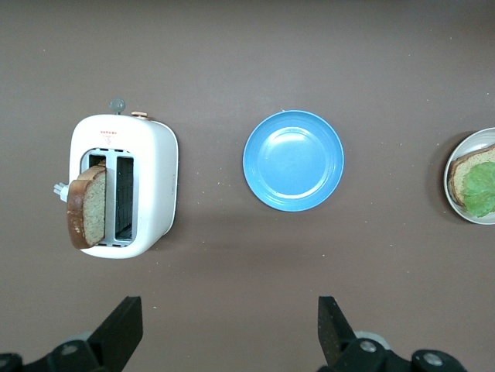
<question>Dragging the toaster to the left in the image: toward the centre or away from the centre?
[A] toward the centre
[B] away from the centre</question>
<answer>B</answer>
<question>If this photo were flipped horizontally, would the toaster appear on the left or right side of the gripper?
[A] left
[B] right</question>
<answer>B</answer>
